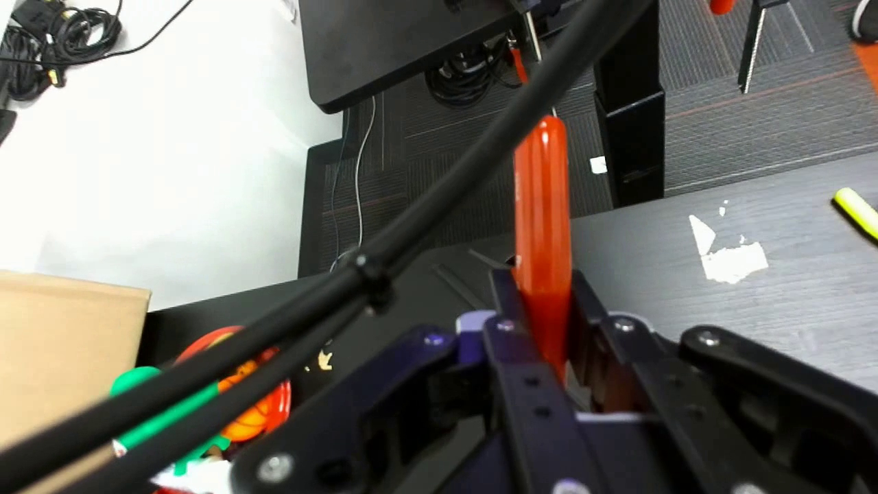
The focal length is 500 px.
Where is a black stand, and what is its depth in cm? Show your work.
Location: (629, 95)
Edges: (595, 106), (664, 101)
Apparent size = √((664 − 595)² + (106 − 101)²) = 69 px
True size ≈ 8.8 cm
Depth = focal length × true size / apparent size = 500 × 8.8 / 69 = 63.8 cm
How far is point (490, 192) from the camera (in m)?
1.490
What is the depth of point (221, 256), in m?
1.232
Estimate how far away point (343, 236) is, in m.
1.605
